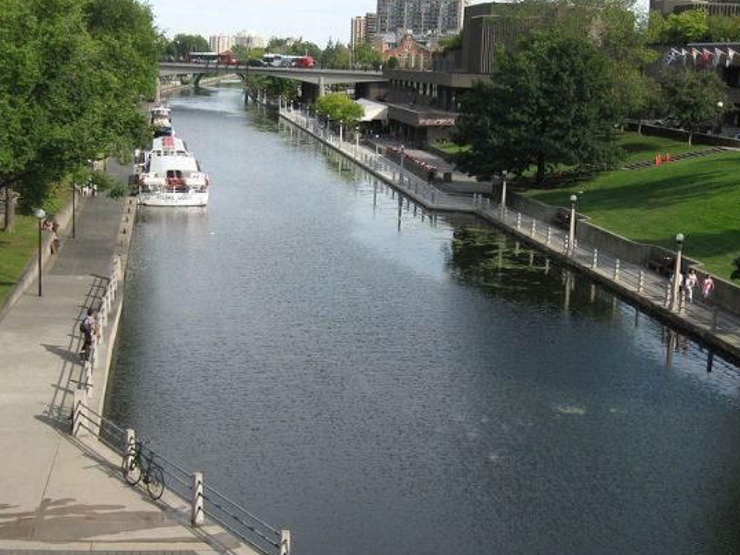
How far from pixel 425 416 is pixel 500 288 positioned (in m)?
17.5

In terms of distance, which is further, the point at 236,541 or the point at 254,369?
the point at 254,369

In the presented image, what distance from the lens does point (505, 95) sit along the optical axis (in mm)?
65959

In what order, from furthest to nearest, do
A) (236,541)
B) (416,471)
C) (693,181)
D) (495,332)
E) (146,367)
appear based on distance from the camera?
(693,181) > (495,332) > (146,367) > (416,471) > (236,541)

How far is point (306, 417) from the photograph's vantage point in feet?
88.6

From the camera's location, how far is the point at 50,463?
21.0 metres

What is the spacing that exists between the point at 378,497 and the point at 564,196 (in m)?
44.8

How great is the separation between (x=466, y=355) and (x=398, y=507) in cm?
1225

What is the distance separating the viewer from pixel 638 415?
28.5 meters

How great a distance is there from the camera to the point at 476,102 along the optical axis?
223 ft

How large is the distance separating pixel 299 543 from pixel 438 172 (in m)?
60.7

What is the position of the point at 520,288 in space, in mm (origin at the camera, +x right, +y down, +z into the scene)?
(6248, 458, 44494)

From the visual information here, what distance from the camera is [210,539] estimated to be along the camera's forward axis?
18483mm

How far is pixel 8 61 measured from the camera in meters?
30.9

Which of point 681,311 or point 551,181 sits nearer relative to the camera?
point 681,311

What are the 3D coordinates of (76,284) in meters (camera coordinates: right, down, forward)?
(-10.47, 0.25, 38.01)

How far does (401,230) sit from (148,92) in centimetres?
1926

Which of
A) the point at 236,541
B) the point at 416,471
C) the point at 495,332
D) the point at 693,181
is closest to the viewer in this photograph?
the point at 236,541

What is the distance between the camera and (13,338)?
3022cm

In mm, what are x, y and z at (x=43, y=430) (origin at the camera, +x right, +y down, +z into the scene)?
(-6997, 3277, 22848)

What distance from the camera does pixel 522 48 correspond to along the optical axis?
2784 inches

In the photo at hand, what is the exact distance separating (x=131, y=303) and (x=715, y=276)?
22.0 metres

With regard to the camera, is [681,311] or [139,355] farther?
[681,311]
